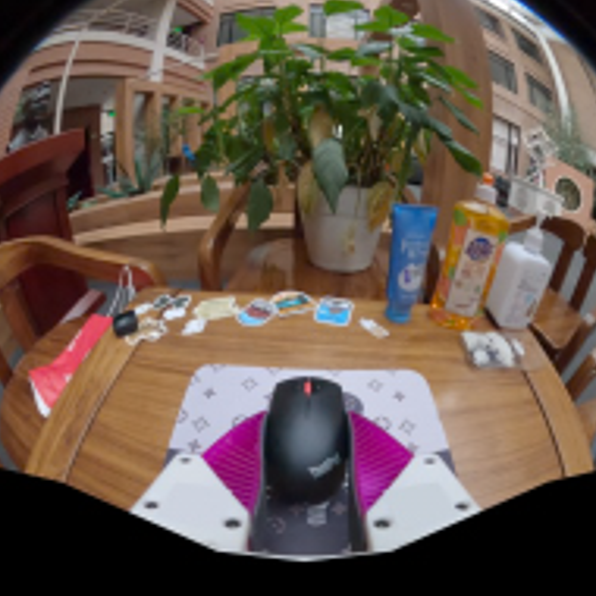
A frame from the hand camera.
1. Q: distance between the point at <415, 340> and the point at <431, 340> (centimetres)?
2.3
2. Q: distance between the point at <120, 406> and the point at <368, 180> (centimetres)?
77.7
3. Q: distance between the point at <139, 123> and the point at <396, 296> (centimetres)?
672.0
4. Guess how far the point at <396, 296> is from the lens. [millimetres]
346
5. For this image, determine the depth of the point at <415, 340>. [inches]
13.0
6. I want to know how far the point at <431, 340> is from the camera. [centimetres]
33.0
